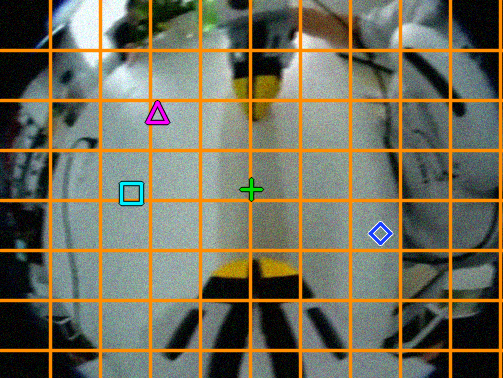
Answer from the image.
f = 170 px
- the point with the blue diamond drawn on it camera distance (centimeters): 13.7
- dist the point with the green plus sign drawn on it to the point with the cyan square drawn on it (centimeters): 17.5
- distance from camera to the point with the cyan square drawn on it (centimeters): 18.6
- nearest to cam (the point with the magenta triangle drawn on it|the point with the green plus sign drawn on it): point with the green plus sign drawn on it
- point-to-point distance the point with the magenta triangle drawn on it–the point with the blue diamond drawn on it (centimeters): 38.4
